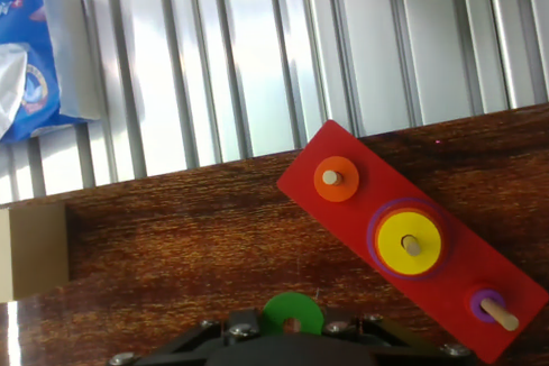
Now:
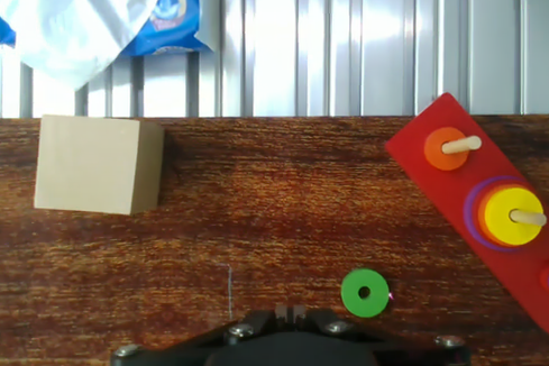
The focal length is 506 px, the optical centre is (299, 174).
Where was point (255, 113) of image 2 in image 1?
[148, 173]
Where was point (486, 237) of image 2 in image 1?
[388, 268]
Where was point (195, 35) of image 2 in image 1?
[61, 112]
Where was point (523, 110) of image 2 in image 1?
[420, 121]
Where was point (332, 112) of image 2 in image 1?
[224, 158]
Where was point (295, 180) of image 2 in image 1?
[197, 234]
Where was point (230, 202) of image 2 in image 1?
[137, 267]
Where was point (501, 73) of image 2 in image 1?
[391, 85]
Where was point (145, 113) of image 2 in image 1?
[47, 191]
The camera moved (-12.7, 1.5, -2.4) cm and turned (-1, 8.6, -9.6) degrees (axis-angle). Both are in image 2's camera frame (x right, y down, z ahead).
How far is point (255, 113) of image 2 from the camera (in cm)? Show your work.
Same point in image 1: (148, 173)
Lens distortion: small
With the camera's turn undone = (148, 173) rotated by (1, -8.6, 9.6) degrees = (64, 131)
Parallax in x = 64 - 255 = -191 px
Pixels from centre = 64 - 299 = -235 px
Depth = (focal length * move right - pixels from centre * move ahead) / parallax = (506 * (-12.7) - (-235) * (-2.4)) / (-191) = (-6426.2 - 564) / (-191) = -6990.2 / (-191) = 36.6 cm
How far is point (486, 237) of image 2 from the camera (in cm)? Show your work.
Same point in image 1: (388, 268)
Lens distortion: small
With the camera's turn undone = (388, 268) rotated by (1, -8.6, 9.6) degrees = (296, 265)
Parallax in x = 296 - 486 = -190 px
Pixels from centre = 296 - 299 = -3 px
Depth = (focal length * move right - pixels from centre * move ahead) / parallax = (506 * (-12.7) - (-3) * (-2.4)) / (-190) = (-6426.2 - 7.2) / (-190) = -6433.4 / (-190) = 33.9 cm
